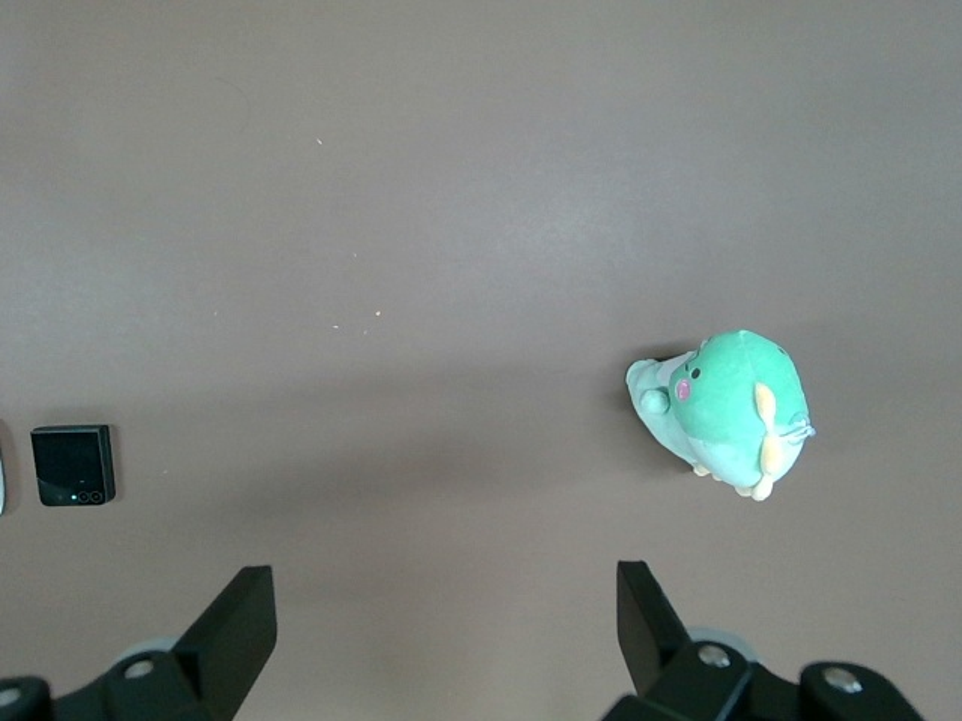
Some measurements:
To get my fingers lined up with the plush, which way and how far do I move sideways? Right: 18.7 centimeters
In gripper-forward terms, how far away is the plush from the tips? 25.6 centimeters
